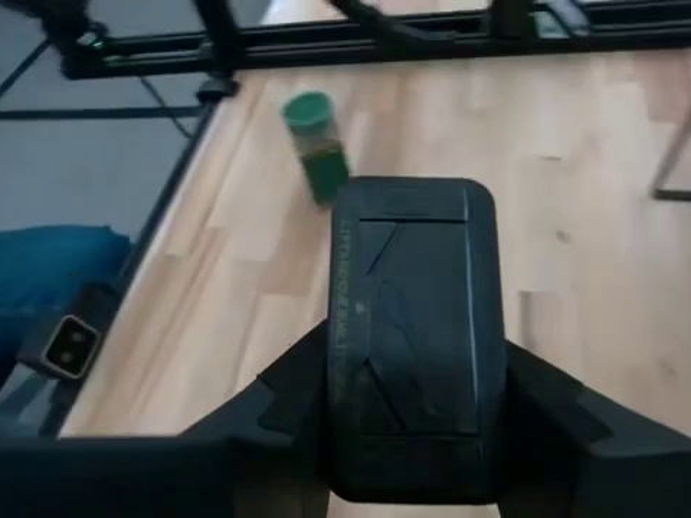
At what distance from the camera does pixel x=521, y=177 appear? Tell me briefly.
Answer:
Approximately 451 millimetres.
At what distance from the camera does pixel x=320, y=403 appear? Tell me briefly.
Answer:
Approximately 72 millimetres.
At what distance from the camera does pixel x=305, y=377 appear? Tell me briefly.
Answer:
Approximately 75 millimetres.
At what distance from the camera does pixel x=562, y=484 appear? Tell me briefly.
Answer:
Approximately 63 millimetres.
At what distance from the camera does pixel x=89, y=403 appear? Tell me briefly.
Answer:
Approximately 401 millimetres.
